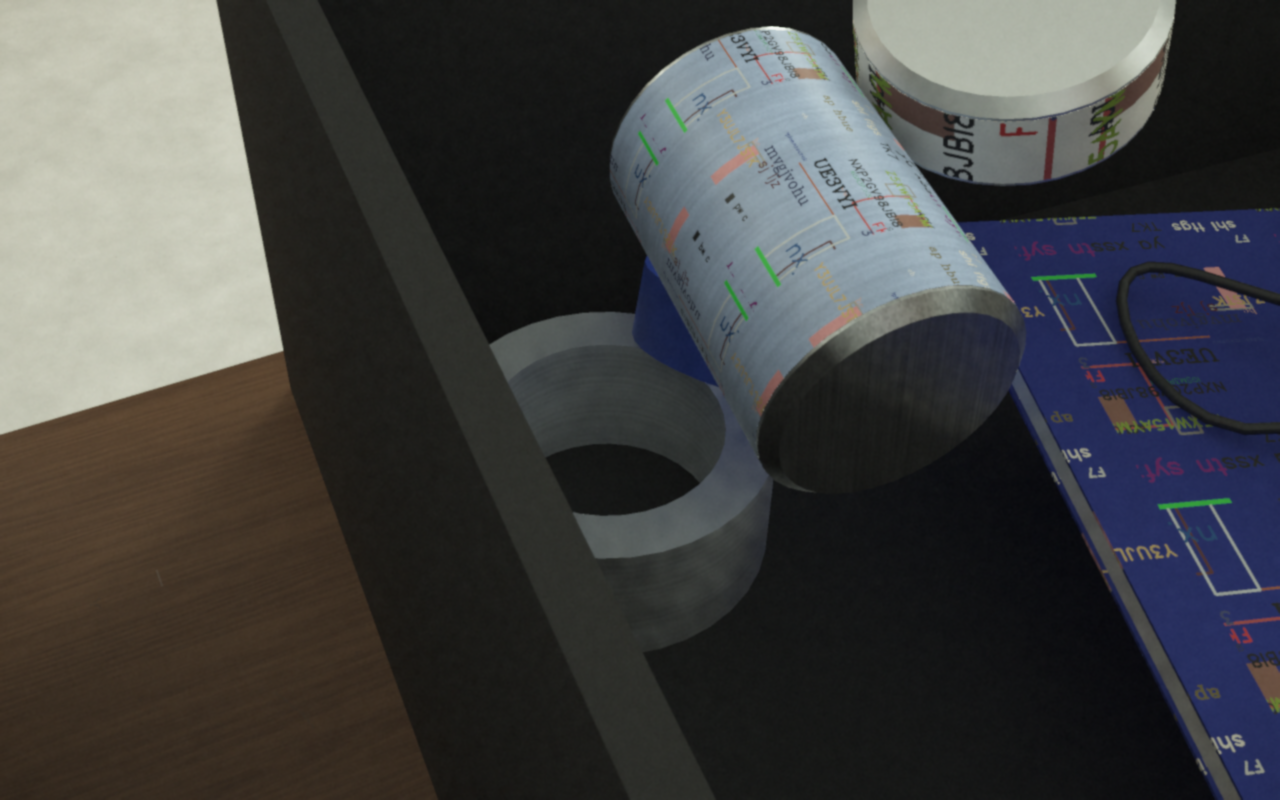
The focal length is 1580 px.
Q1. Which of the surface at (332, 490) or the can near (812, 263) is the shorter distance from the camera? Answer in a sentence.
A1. That would be the can near (812, 263).

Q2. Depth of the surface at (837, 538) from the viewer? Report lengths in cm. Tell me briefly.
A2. 53.5 cm.

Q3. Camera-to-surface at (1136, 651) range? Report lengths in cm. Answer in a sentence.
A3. The camera is 50.4 cm from the surface at (1136, 651).

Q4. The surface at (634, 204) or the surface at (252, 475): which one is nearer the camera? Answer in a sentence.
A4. The surface at (634, 204) is nearer.

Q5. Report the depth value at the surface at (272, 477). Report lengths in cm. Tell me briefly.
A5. About 55.4 cm.

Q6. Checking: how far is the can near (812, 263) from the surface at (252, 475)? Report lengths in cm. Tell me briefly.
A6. Best guess: 25.9 cm.

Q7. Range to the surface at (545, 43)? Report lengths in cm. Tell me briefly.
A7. Roughly 51.4 cm.

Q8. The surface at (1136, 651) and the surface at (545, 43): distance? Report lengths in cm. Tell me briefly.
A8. 27.2 cm or so.

